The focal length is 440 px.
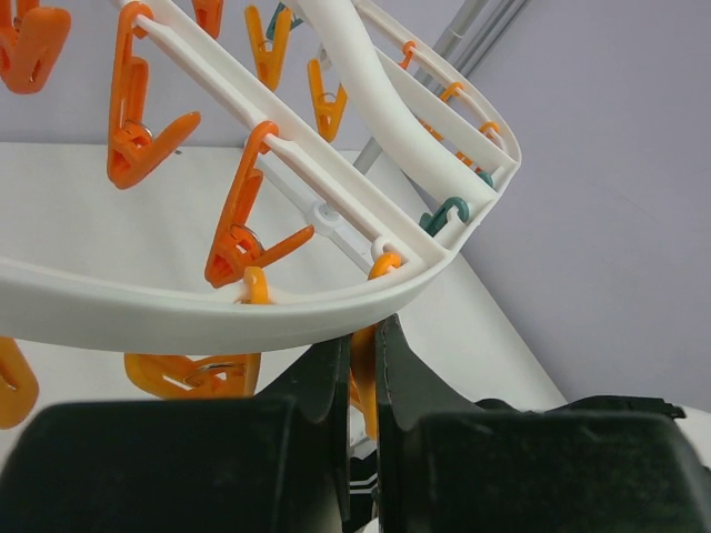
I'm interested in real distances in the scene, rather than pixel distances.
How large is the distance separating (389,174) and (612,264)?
1.529 feet

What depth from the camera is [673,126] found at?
63.3 cm

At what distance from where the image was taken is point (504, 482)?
0.030 meters

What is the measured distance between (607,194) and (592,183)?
0.030 m

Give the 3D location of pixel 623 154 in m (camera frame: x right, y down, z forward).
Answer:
(0.420, -0.180, 0.687)

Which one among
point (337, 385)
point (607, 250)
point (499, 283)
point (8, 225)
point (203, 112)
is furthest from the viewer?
point (499, 283)

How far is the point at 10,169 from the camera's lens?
503mm

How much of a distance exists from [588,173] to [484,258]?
0.256 meters

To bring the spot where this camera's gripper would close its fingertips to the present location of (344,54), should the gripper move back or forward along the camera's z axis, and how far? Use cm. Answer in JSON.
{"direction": "forward", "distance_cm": 2.9}

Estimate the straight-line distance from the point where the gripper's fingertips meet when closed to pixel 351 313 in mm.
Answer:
37

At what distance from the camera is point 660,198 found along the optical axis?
66.0 centimetres

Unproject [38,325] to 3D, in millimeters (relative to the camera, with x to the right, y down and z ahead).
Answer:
(-68, 12, 90)

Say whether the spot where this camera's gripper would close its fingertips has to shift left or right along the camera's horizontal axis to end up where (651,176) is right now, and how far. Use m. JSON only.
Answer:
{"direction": "right", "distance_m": 0.448}

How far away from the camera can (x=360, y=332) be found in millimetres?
121

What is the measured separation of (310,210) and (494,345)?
402 mm

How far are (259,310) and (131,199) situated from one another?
1.800 ft

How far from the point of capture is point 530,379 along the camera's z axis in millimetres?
770

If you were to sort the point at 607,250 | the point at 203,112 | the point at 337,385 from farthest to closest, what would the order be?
the point at 607,250, the point at 203,112, the point at 337,385

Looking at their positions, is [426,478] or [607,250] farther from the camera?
[607,250]

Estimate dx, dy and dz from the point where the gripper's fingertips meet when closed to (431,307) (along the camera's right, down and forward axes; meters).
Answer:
(0.120, 0.049, 0.596)

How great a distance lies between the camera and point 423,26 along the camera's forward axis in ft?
2.360

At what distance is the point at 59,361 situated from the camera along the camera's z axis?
0.415 m

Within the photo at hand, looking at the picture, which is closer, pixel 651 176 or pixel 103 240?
pixel 103 240

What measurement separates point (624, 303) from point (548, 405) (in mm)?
217

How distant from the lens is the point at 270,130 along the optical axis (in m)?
0.146

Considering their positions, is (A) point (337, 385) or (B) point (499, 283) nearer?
(A) point (337, 385)

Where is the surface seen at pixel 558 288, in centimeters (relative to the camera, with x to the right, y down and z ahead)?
(36.6, 3.9, 80.2)
